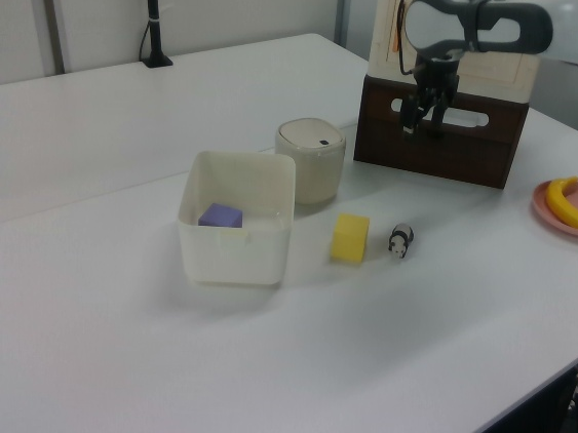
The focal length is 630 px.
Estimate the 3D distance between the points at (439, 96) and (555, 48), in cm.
39.4
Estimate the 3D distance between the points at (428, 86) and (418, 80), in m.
0.02
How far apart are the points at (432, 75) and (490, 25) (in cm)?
27.4
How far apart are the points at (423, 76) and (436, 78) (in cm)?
2.4
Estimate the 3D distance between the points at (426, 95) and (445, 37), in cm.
23.8
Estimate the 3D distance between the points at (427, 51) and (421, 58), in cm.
15.9
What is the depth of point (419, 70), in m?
1.08
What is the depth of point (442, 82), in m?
1.08
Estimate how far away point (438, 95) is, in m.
1.14
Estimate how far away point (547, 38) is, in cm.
75.1
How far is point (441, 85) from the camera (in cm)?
108.1
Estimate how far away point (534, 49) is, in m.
0.77
